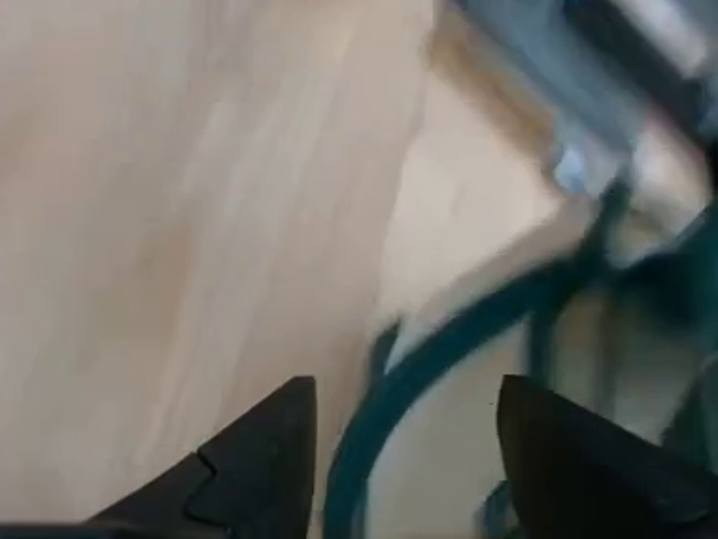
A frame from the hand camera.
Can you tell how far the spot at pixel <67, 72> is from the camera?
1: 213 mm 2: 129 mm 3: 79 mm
1: 213 mm
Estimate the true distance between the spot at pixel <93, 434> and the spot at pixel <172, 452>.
25 mm
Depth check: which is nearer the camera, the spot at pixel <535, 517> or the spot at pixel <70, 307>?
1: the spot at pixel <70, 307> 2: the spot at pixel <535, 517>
2: the spot at pixel <535, 517>
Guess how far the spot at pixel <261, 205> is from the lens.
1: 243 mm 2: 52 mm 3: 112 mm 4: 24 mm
1: 243 mm
